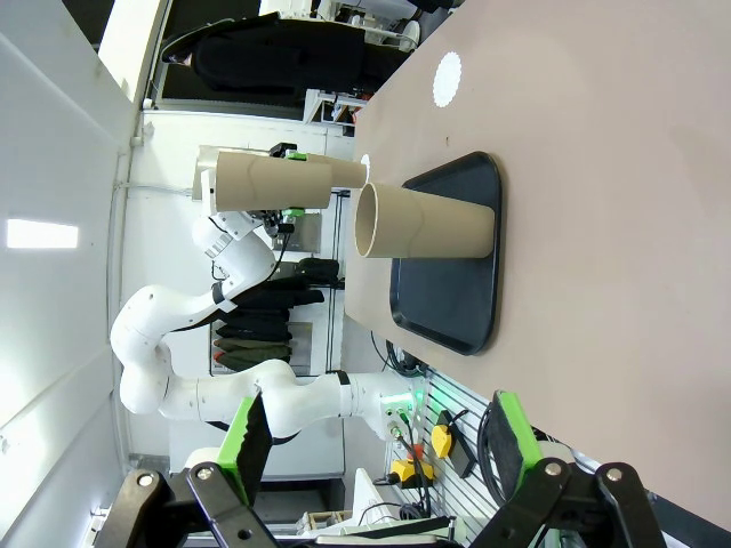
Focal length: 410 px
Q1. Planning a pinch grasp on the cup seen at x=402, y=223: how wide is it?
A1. That'd be about 7.2 centimeters.

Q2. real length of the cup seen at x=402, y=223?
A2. Looks like 16.9 centimeters.

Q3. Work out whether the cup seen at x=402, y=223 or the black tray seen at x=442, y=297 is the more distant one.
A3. The black tray is farther.

